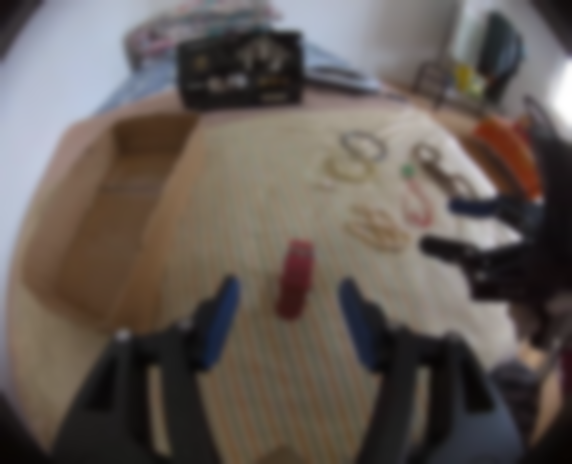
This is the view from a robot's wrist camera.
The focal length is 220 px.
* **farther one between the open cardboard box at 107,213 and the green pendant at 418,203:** the green pendant
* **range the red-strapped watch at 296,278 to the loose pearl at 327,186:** 0.15 meters
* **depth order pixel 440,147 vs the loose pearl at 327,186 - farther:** pixel 440,147
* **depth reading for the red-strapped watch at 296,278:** 0.14 meters
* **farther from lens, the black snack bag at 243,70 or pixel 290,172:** the black snack bag at 243,70
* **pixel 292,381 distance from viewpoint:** 0.14 meters
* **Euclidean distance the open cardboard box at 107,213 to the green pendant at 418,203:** 0.40 meters
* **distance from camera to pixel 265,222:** 0.22 meters
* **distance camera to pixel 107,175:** 0.24 meters
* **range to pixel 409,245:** 0.22 meters
